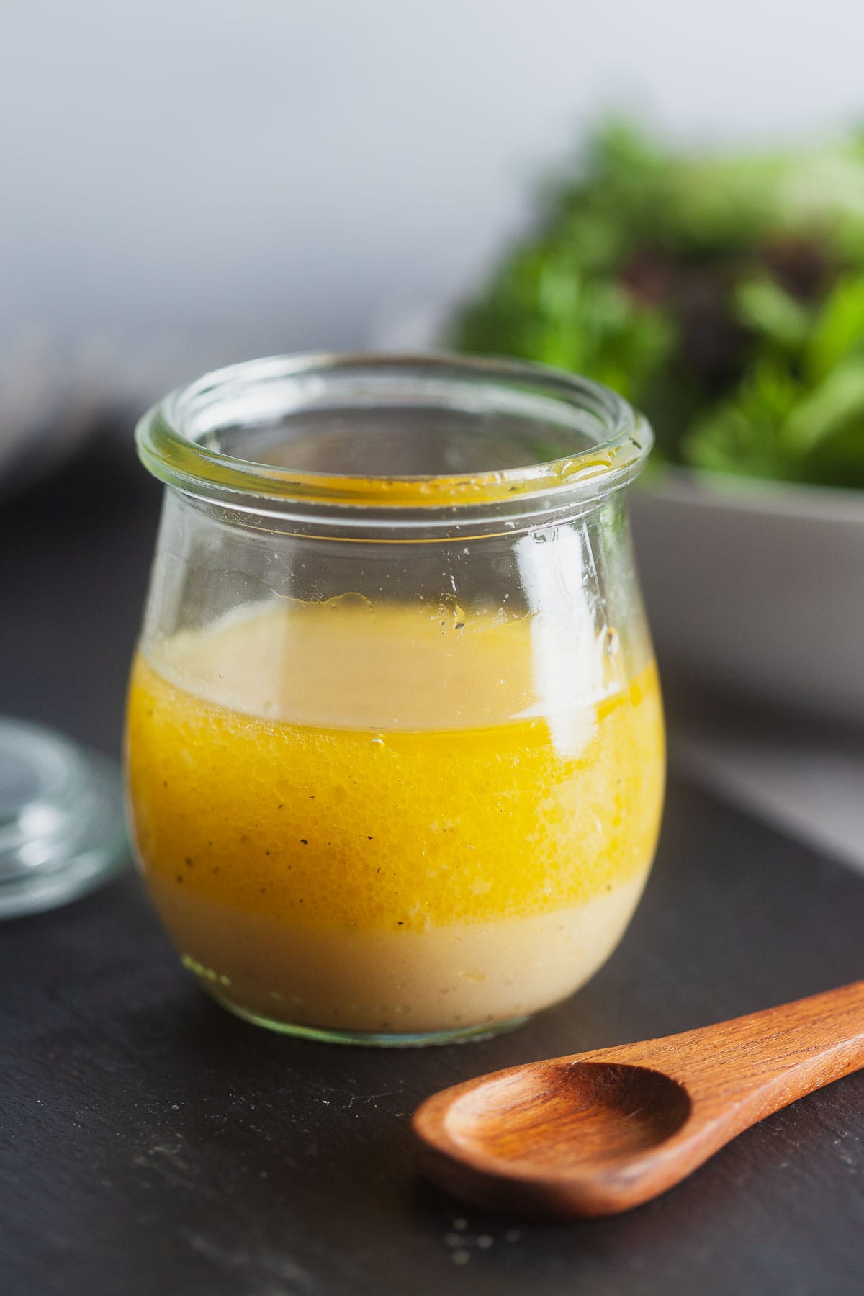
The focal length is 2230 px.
Q1. Calculate the distance from pixel column 53, row 1063 to pixel column 380, row 930. Use centimeters. Digits only.
A1. 5.1

Q2. Camera distance of the jar lip @ column 393, row 492 (centimeters)? Digits only.
A2. 28.0

Q3. Which sits further from the lens, pixel column 430, row 459 or pixel column 380, row 930?
A3. pixel column 430, row 459

Q4. Estimate depth: the glass jar @ column 392, row 693. Use centimeters. Digits only.
A4. 28.9

Q5. Is pixel column 263, row 512 more distant from the camera than 63 centimeters?
A5. no

